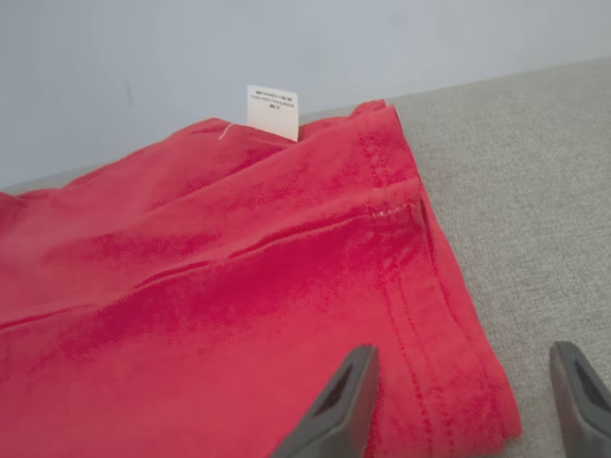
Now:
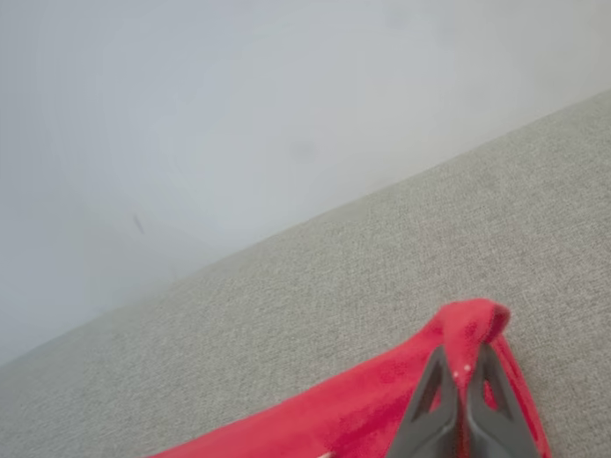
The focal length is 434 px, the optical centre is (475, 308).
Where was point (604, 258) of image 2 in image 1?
[606, 144]
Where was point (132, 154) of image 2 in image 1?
[149, 19]
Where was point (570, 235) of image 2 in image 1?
[580, 128]
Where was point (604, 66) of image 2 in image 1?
[602, 50]
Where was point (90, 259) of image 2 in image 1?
[66, 121]
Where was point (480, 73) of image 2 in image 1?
[499, 27]
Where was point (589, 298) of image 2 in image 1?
[594, 163]
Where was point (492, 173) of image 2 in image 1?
[515, 86]
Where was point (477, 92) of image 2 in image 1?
[493, 44]
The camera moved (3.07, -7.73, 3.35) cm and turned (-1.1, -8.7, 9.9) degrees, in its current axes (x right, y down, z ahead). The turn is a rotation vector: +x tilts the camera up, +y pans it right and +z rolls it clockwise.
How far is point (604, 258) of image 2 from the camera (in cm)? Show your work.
In image 1: (606, 144)
Lens distortion: small
Without the rotation = (606, 144) rotated by (1.1, 8.7, -9.9) degrees = (649, 98)
Shift in y = 98 - 258 = -160 px
Pixels from centre = 98 - 308 = -210 px
Depth = (focal length × move down - pixels from centre × move ahead) / shift = (434 × (-7.73) - (-210) × 3.35) / (-160) = (-3354.82 - (-703.5)) / (-160) = -2651.32 / (-160) = 16.6 cm
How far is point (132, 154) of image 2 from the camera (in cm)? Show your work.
In image 1: (149, 19)
Lens distortion: too large to triangulate
Depth ≈ 36.1 cm
